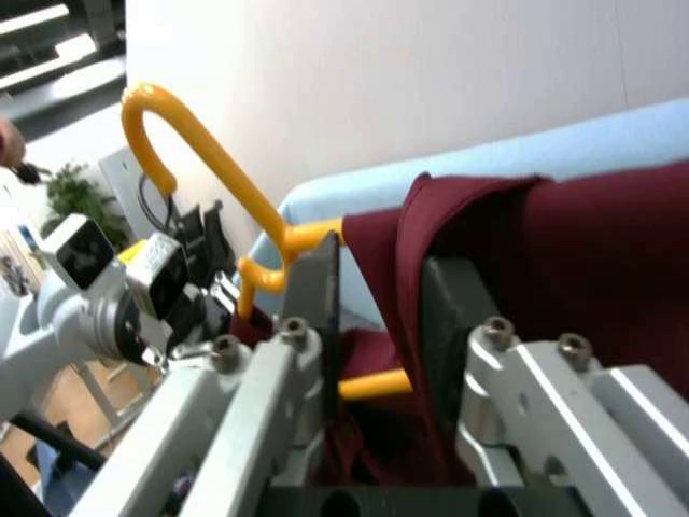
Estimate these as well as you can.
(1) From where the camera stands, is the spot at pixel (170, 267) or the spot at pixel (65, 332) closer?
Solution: the spot at pixel (170, 267)
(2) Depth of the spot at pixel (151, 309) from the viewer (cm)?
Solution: 29.2cm
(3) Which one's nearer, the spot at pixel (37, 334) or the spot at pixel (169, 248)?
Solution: the spot at pixel (169, 248)
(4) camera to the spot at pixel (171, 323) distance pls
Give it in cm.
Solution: 30.5cm
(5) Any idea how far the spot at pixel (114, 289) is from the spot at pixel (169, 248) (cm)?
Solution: 10.3cm
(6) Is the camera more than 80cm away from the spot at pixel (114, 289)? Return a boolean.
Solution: false
